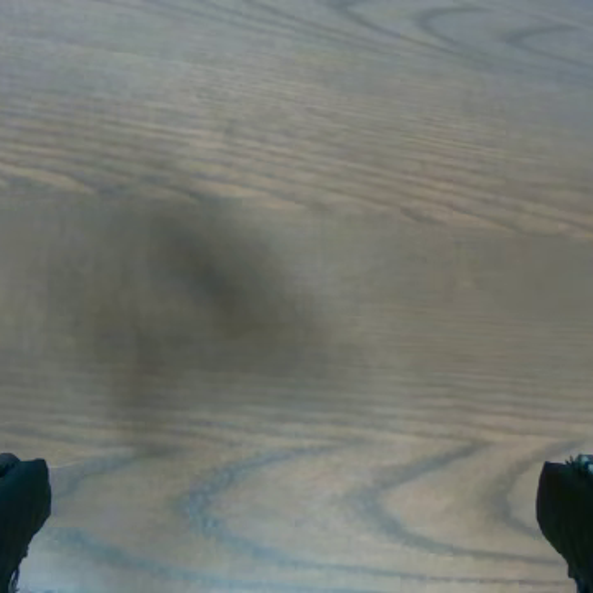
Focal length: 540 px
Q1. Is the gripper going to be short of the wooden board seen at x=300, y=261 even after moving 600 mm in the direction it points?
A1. No.

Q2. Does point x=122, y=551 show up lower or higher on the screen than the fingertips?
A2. Lower.

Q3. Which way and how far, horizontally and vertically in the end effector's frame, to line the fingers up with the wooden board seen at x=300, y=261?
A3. Right by 2 mm, down by 82 mm.

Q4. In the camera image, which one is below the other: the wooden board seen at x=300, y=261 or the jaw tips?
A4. The jaw tips.

